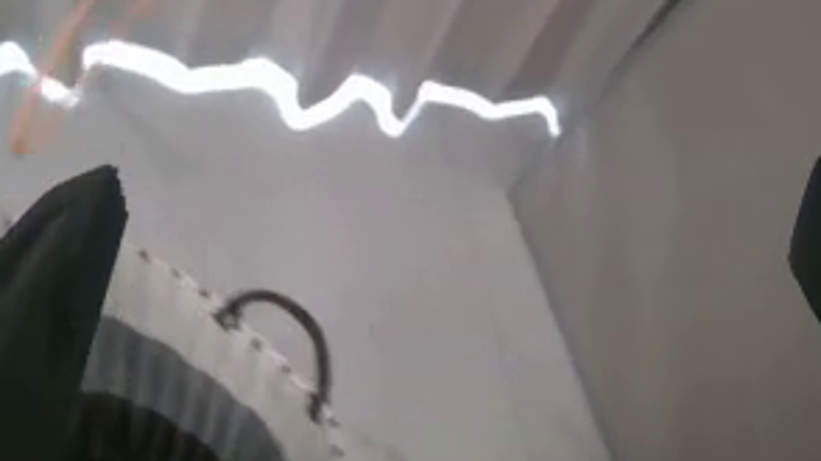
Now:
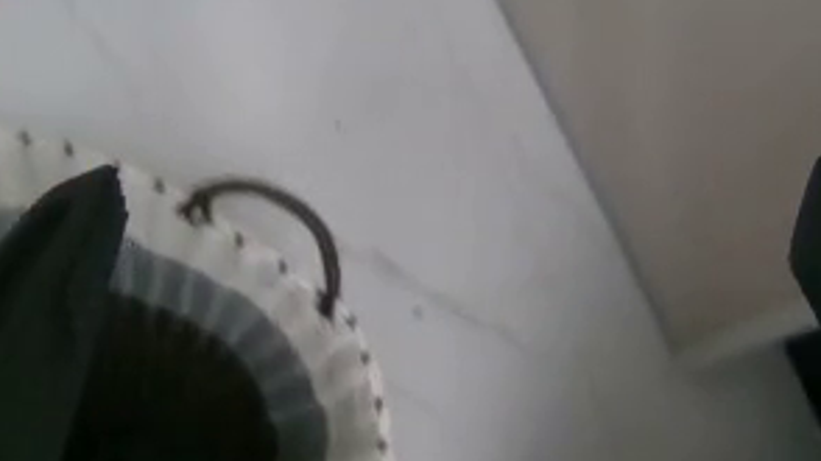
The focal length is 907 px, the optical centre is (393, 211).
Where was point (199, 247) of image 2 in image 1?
[228, 355]
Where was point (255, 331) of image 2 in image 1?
[261, 453]
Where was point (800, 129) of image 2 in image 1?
[773, 374]
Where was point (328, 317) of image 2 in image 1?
[315, 421]
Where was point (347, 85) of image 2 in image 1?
[388, 301]
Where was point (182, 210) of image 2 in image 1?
[218, 316]
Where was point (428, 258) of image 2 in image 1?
[436, 459]
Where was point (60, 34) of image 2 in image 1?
[161, 223]
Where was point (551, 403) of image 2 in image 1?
out of view
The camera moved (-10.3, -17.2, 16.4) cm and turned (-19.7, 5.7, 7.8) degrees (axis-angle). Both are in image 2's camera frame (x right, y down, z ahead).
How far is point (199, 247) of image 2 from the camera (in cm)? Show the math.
In image 1: (228, 355)
Lens distortion: small
Corrected for the turn = (228, 355) rotated by (19.7, -5.7, -7.8) degrees = (132, 69)
Parallax in y = 69 - 247 = -178 px
Pixels from centre = 69 - 211 = -142 px
Depth = (focal length * move down - pixels from centre * move ahead) / parallax = (907 * (-17.2) - (-142) * 16.4) / (-178) = (-15600.4 - (-2328.8)) / (-178) = -13271.6 / (-178) = 74.6 cm
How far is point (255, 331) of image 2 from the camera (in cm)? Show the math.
In image 1: (261, 453)
Lens distortion: small
Corrected for the turn = (261, 453) rotated by (19.7, -5.7, -7.8) degrees = (185, 159)
Parallax in y = 159 - 331 = -172 px
Pixels from centre = 159 - 211 = -52 px
Depth = (focal length * move down - pixels from centre * move ahead) / parallax = (907 * (-17.2) - (-52) * 16.4) / (-172) = (-15600.4 - (-852.8)) / (-172) = -14747.6 / (-172) = 85.7 cm
